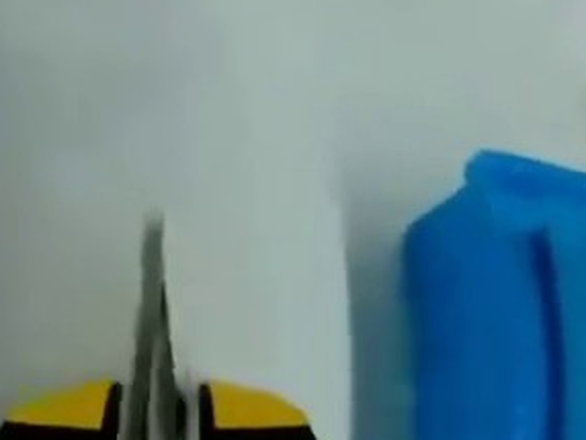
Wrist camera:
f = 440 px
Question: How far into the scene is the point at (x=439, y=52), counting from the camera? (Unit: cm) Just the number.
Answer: 24.3

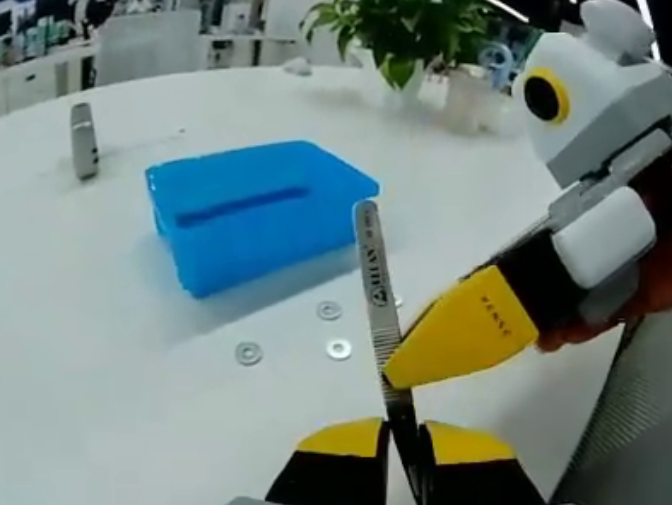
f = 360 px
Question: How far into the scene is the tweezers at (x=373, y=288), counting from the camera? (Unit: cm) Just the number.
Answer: 12.5

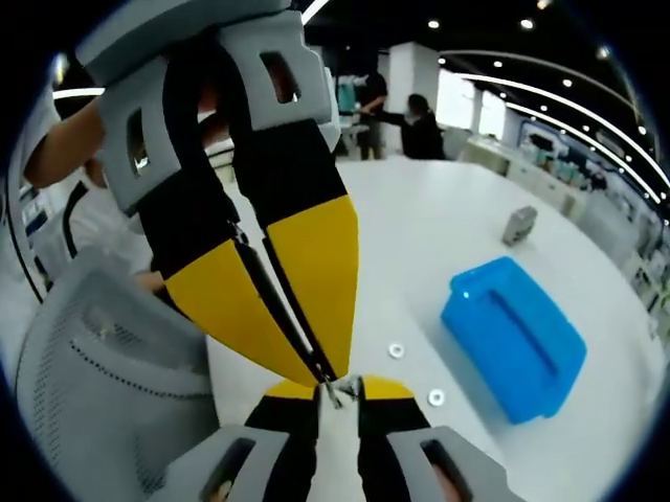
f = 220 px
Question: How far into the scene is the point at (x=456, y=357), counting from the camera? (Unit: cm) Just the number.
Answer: 18.6

